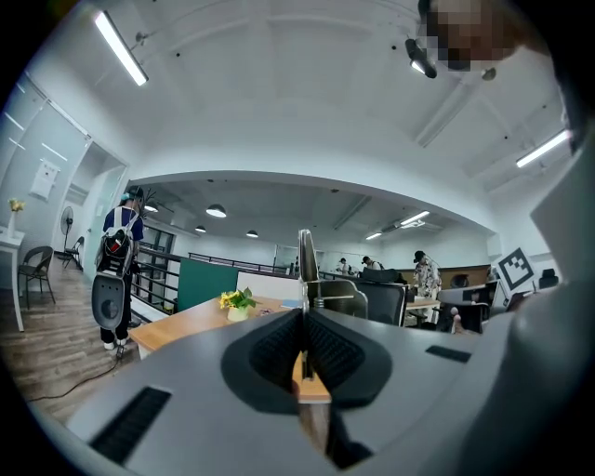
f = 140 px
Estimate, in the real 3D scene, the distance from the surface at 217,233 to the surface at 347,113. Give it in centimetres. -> about 541.4 centimetres
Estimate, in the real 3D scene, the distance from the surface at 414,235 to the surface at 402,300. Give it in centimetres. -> about 477.5 centimetres
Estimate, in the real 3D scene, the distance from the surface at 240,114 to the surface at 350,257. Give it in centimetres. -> about 529.7 centimetres
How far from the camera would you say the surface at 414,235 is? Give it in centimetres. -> about 438.2 centimetres
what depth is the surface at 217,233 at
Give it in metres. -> about 4.975 metres
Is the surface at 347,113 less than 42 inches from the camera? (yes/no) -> no
